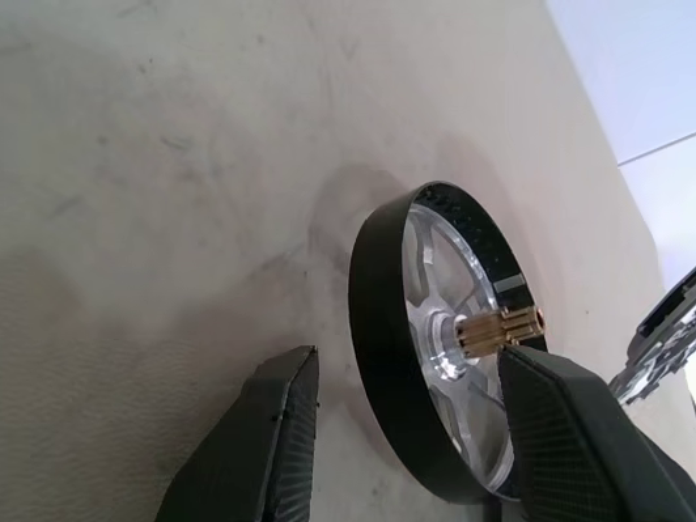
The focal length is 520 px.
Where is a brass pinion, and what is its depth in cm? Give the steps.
Pixel: (497, 329)
Endpoints: (458, 340), (544, 320)
Apparent size = sqrt((544 - 458)**2 + (340 - 320)**2) = 88 px
Physical size ~ 2.6 cm
Distance = focal length * physical size / apparent size = 520 * 2.6 / 88 = 15.4 cm
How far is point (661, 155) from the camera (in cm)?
62.9
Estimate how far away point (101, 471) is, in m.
0.071
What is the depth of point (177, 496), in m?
0.069
